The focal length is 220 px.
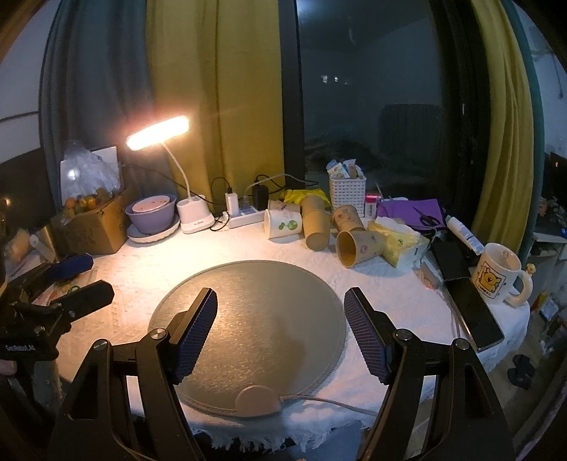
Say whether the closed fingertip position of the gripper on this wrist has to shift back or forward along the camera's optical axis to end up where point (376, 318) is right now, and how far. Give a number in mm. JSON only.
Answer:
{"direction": "back", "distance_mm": 47}

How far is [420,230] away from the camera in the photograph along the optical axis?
1.506 ft

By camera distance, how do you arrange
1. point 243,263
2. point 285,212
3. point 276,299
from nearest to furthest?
point 276,299, point 243,263, point 285,212

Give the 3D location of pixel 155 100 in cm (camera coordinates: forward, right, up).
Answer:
(45.8, -35.7, 37.3)

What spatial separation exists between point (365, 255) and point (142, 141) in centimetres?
53.4

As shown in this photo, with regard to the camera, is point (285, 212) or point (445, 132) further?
point (445, 132)

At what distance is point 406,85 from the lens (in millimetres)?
645

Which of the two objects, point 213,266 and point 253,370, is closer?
point 253,370

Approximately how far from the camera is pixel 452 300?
27.8 centimetres

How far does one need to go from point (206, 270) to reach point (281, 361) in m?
0.257

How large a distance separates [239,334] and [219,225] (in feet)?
1.263

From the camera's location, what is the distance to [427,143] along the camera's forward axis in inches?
30.11

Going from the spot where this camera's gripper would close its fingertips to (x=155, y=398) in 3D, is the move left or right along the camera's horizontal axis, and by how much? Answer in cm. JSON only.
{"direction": "left", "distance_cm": 3.8}

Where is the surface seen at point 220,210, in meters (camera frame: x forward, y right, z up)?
(0.657, -0.189, 0.066)

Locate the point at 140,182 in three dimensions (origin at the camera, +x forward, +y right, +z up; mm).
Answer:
(620, -484, 170)

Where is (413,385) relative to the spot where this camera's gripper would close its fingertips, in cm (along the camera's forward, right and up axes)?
(-8.4, 4.0, -1.1)

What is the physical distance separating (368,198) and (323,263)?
0.895 feet

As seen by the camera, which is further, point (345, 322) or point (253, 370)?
point (345, 322)

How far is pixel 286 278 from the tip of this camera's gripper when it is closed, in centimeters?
27.5

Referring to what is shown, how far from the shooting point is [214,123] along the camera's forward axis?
549 mm

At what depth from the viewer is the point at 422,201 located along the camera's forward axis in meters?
0.564

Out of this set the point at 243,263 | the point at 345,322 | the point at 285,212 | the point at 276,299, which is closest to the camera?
the point at 345,322

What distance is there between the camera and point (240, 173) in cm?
61.8

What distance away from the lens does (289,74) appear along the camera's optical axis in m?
0.545

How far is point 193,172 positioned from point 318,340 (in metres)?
0.545

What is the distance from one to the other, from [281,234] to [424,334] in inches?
14.88

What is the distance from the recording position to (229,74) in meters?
0.471
